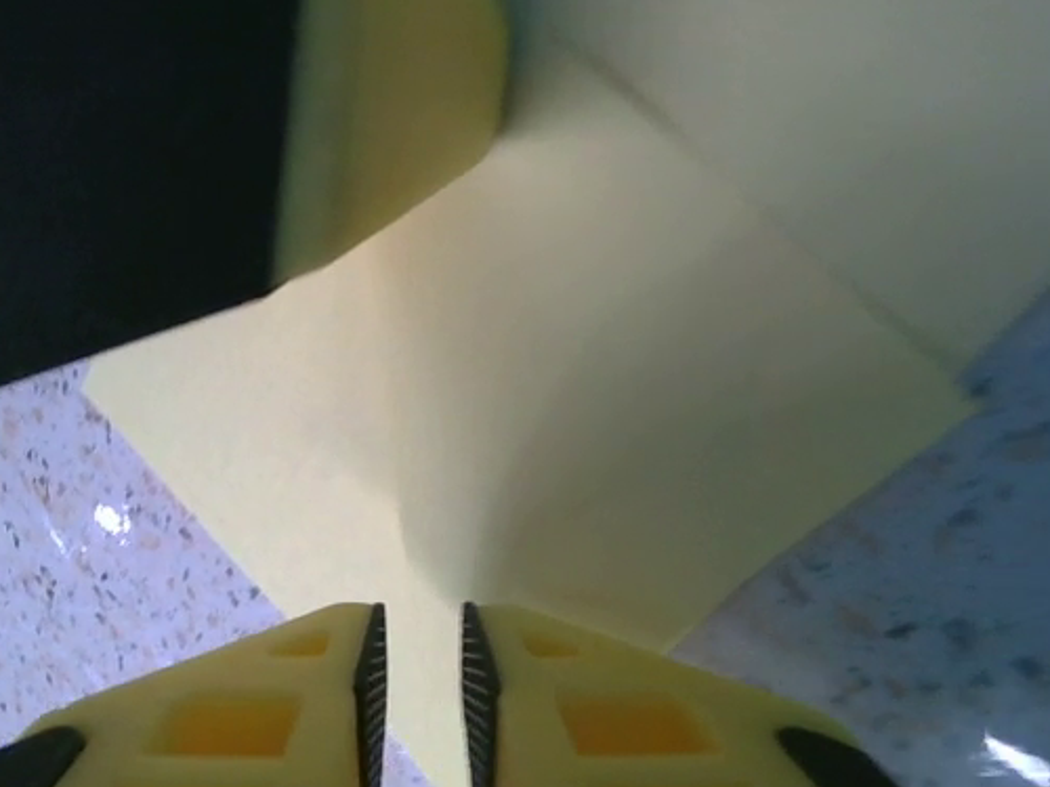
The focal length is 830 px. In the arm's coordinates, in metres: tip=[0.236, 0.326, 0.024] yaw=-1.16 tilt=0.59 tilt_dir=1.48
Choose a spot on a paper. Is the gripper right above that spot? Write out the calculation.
Paper: pixel (574, 395)
Spot straight below the gripper: (491, 581)
Error right in the picture ≈ 0.011 m
Error up in the picture ≈ 0.027 m
Picture right, in the arm's axes = (cos(yaw), sin(yaw)) = (cos(-1.16), sin(-1.16)) = (0.399, -0.917)
Picture up, in the arm's axes = (-sin(yaw), cos(yaw)) = (0.917, 0.399)
Move = error right × picture right + error up × picture up = 0.011 × (0.399, -0.917) + 0.027 × (0.917, 0.399) = (0.029, 0.001) m
New position = tip + move = (0.236, 0.326) + (0.029, 0.001) = (0.265, 0.327) m
Distance to move = √(0.029² + 0.001²) = 0.029 m
Lined up (within 0.02 m)? 0.029 ≥ 0.02, so no
